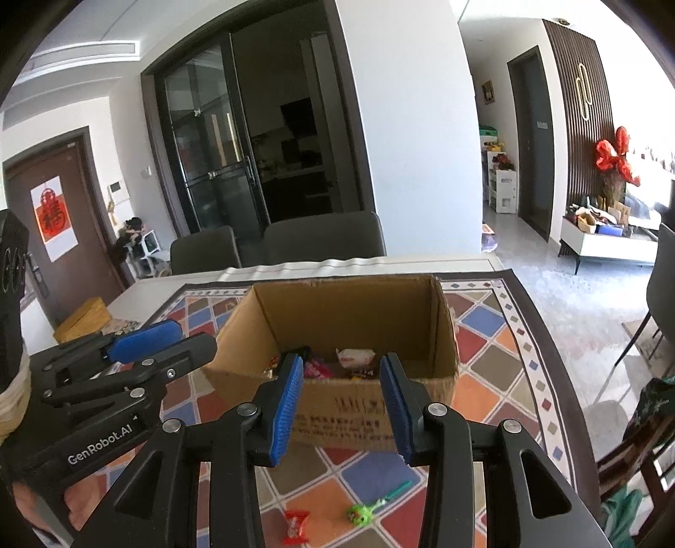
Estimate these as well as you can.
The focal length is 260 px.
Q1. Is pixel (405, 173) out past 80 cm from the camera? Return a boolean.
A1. True

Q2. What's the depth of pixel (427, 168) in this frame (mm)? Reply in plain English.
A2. Pixel (427, 168) has a depth from the camera of 1174 mm.

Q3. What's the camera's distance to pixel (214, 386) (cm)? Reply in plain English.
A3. The estimated depth of pixel (214, 386) from the camera is 22.7 cm.

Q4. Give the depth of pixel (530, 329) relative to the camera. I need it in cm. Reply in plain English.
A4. Looking through the camera, pixel (530, 329) is about 35.6 cm away.

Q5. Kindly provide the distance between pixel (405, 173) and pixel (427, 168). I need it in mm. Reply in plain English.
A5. A string stretched from pixel (405, 173) to pixel (427, 168) would measure 120 mm.

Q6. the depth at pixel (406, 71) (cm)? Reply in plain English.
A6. The camera sees pixel (406, 71) at a depth of 90.3 cm.

